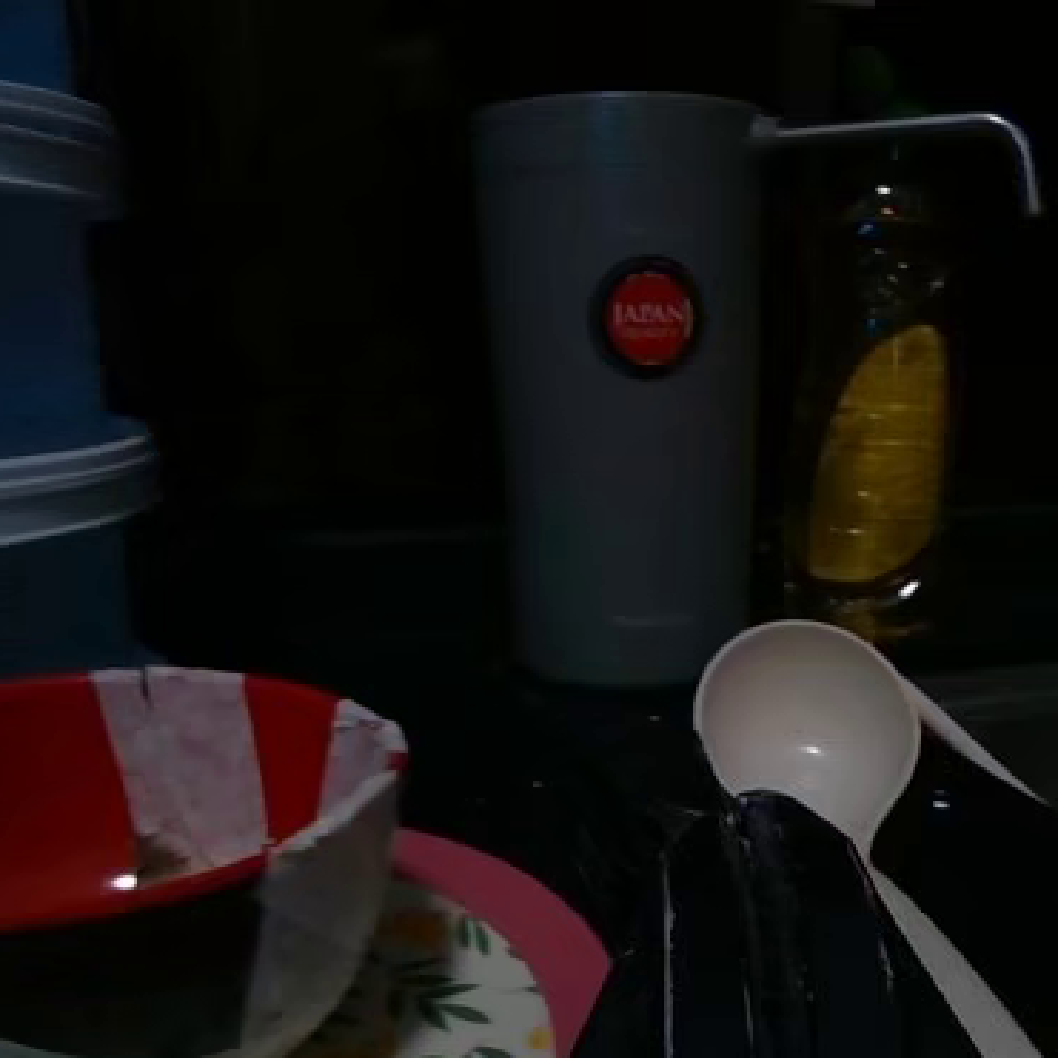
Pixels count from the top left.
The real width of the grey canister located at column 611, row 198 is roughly 4.2 inches.
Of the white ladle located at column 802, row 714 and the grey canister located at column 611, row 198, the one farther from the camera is the grey canister.
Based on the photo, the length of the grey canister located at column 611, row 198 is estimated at 9.2 inches.
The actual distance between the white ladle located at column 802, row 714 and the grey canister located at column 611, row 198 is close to 8.4 inches.
